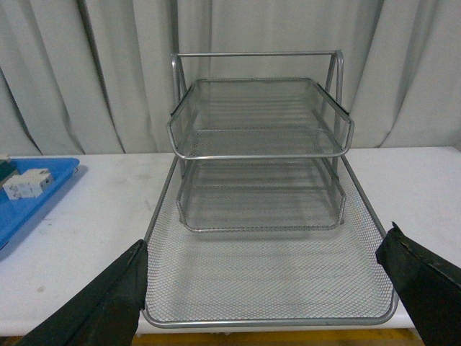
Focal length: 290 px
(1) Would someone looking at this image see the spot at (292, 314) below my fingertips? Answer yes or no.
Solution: Yes.
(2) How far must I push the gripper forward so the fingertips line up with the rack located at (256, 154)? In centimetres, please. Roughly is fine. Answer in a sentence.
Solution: The forward offset of the rack located at (256, 154) from the gripper's fingertips along the gripper's axis is 27 cm.
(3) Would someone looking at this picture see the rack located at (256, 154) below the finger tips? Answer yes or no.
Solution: No.
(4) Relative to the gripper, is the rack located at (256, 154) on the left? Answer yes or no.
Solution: No.
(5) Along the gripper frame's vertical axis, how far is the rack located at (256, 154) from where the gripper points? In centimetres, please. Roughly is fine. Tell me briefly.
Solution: You'd move 10 cm down.
